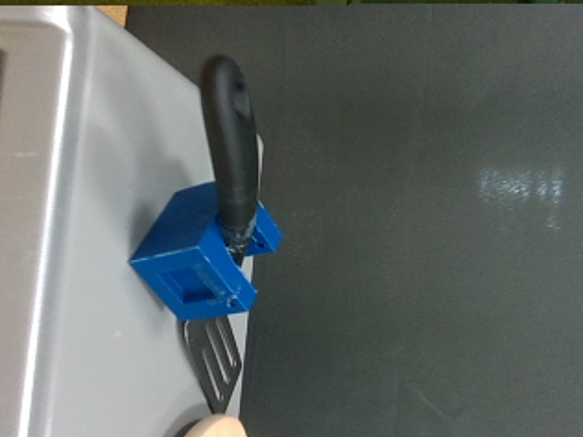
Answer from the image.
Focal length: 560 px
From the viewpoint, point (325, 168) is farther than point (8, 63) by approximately 32.3 centimetres.
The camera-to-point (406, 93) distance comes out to 51.9 centimetres.
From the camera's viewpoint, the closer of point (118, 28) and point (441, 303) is point (118, 28).
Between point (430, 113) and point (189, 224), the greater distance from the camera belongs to point (430, 113).
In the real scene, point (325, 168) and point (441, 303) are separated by 16.2 centimetres, point to point.
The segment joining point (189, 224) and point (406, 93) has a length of 33.6 centimetres.
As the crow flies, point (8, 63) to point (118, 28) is 4.7 centimetres.
